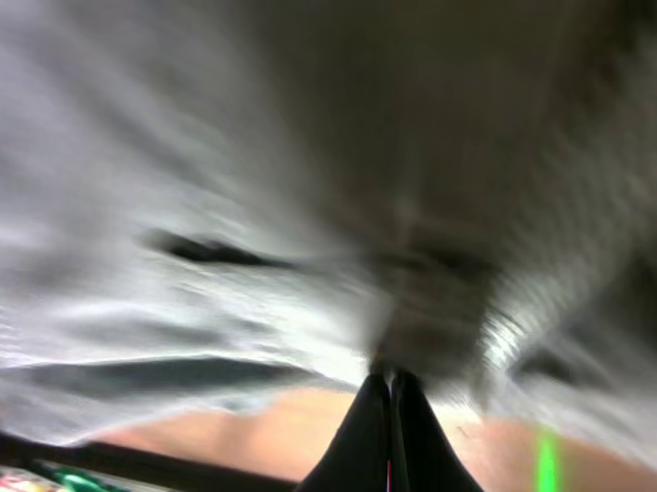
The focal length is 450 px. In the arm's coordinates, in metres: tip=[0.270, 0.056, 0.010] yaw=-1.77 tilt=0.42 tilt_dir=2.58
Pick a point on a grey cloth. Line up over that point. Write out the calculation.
Grey cloth: pixel (553, 149)
Where the gripper would land: (402, 333)
Error right in the picture ≈ 0.020 m
Error up in the picture ≈ 0.056 m
Picture right, in the arm's axes = (cos(yaw), sin(yaw)) = (cos(-1.77), sin(-1.77)) = (-0.198, -0.980)
Picture up, in the arm's axes = (-sin(yaw), cos(yaw)) = (0.980, -0.198)
Move = error right × picture right + error up × picture up = 0.020 × (-0.198, -0.980) + 0.056 × (0.980, -0.198) = (0.051, -0.031) m
Goal = tip + move = (0.270, 0.056) + (0.051, -0.031) = (0.321, 0.025) m
Length of the move = √(0.051² + (-0.031)²) = 0.060 m
Lined up before the move (within 0.02 m)? 0.060 ≥ 0.02, so no
